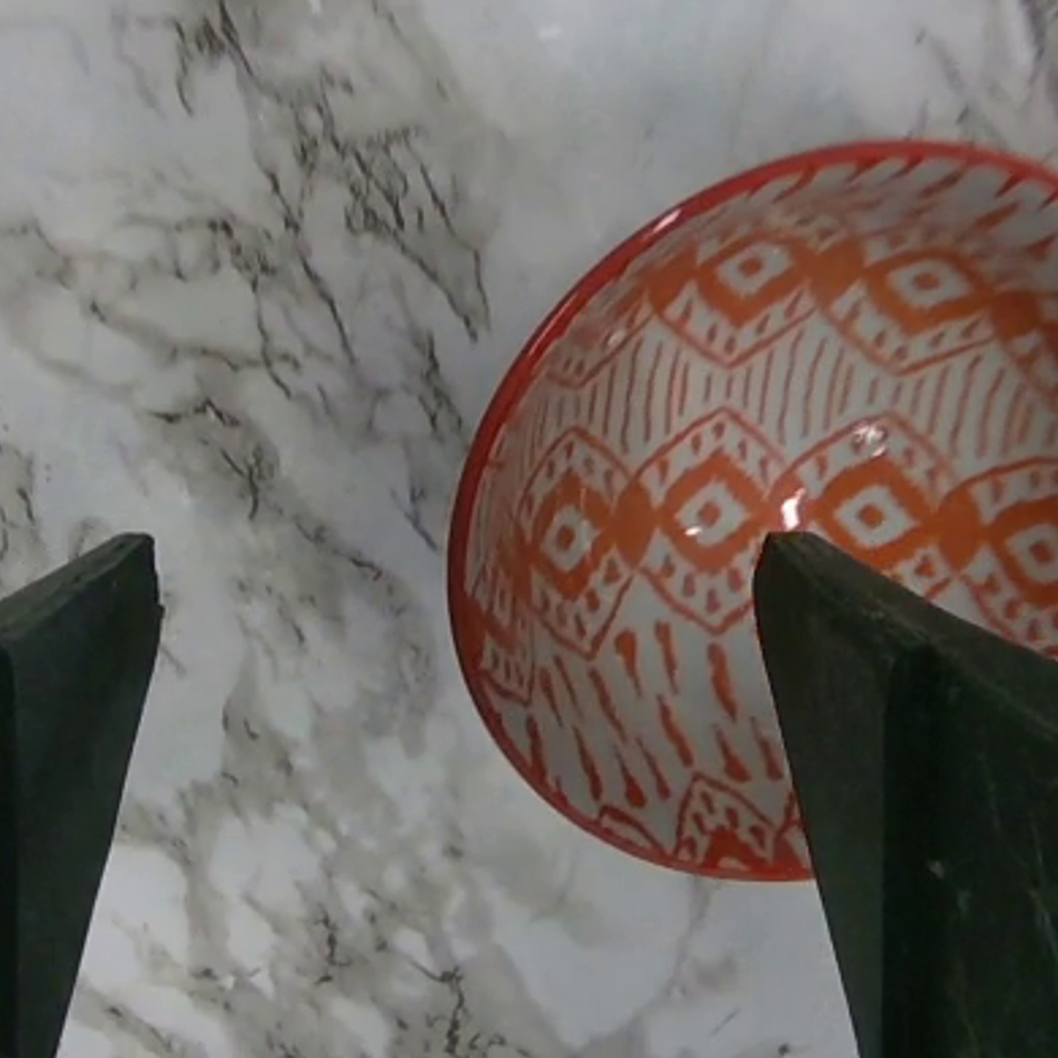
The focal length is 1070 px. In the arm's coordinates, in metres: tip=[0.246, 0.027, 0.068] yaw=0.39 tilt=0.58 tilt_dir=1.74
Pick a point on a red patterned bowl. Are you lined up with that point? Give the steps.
Red patterned bowl: at (910, 351)
Going straight down, the gripper lands at: (458, 548)
Gap right in the picture ≈ 0.082 m
Gap up in the picture ≈ 0.017 m
Picture right, in the arm's axes = (cos(yaw), sin(yaw)) = (cos(0.39), sin(0.39)) = (0.925, 0.380)
Picture up, in the arm's axes = (-sin(yaw), cos(yaw)) = (-0.380, 0.925)
Move = gap right · picture right + gap up · picture up = 0.082 · (0.925, 0.380) + 0.017 · (-0.380, 0.925) = (0.069, 0.047) m
Goal = tip + move = (0.246, 0.027) + (0.069, 0.047) = (0.315, 0.074) m
Length of the move = √(0.069² + 0.047²) = 0.083 m
Lined up (within 0.02 m)? 0.083 ≥ 0.02, so no
